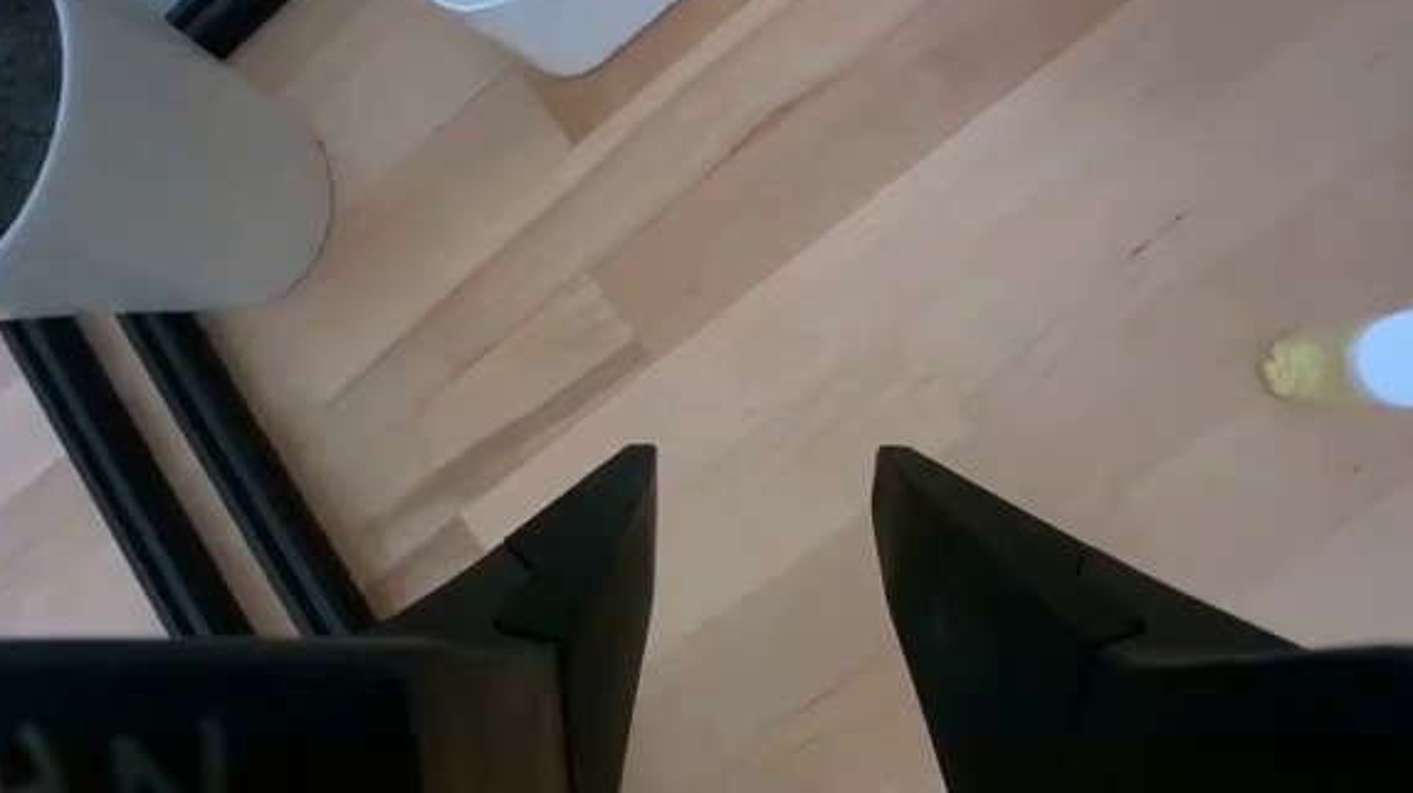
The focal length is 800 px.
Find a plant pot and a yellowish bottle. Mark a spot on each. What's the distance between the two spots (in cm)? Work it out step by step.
Plant pot: at (169, 216), depth ≈ 26.9 cm
Yellowish bottle: at (1399, 364), depth ≈ 21.7 cm
Difference across the image ≈ 37.5 cm
Depth difference = 26.9 - 21.7 = 5.2 cm
Distance = sqrt(difference across the image^2 + depth difference^2) = sqrt(37.5^2 + 5.2^2) = 37.9 cm
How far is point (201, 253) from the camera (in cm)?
29.4
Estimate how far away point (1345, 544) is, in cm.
27.1
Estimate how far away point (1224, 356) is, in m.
0.281
